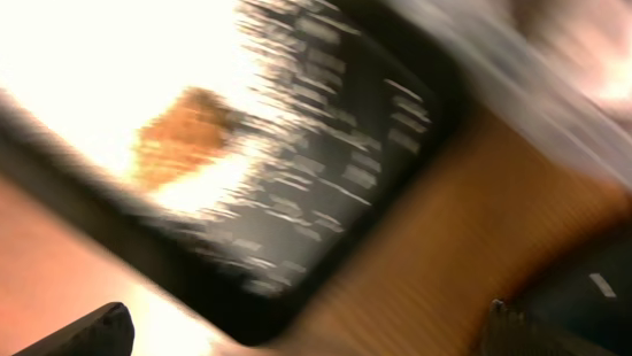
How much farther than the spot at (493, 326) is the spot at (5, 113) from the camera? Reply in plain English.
Estimated 5.0 inches.

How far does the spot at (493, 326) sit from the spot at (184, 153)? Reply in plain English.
It's about 7.3 inches.

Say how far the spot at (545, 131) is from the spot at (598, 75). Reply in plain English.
About 1.6 inches.

